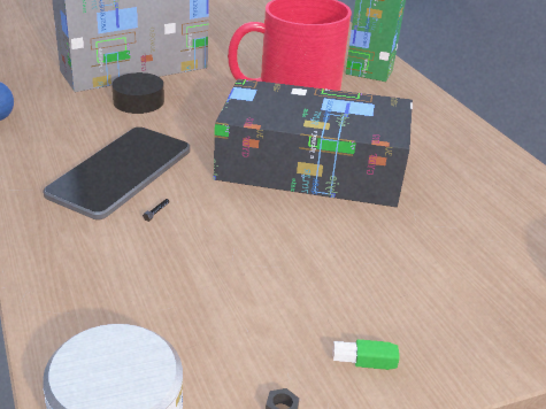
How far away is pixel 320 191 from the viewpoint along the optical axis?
65.6cm

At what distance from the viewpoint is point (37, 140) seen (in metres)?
0.708

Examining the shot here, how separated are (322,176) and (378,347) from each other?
199 mm

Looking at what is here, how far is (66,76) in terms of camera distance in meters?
0.817

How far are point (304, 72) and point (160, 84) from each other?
0.519ft

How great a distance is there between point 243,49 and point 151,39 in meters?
0.148

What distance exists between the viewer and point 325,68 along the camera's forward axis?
742mm

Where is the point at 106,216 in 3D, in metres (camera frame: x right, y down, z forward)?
(-0.143, 0.010, 0.607)

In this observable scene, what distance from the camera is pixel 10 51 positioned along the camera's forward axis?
0.882 metres

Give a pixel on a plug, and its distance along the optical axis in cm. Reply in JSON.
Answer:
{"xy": [368, 354], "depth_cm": 48.5}

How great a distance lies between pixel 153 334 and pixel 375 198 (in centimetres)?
27.2

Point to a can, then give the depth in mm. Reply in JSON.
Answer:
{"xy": [114, 391], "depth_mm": 413}

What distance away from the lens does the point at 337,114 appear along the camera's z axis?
2.165ft

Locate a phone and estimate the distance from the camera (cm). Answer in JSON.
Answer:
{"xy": [116, 172], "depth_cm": 65.4}

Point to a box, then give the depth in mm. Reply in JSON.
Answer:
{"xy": [314, 141], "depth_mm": 628}

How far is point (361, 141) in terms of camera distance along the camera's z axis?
62.2 centimetres

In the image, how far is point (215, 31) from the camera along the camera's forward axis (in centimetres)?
96.6

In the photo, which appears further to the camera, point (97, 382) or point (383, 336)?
point (383, 336)

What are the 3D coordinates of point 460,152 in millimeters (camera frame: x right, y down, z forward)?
(184, -52, 740)
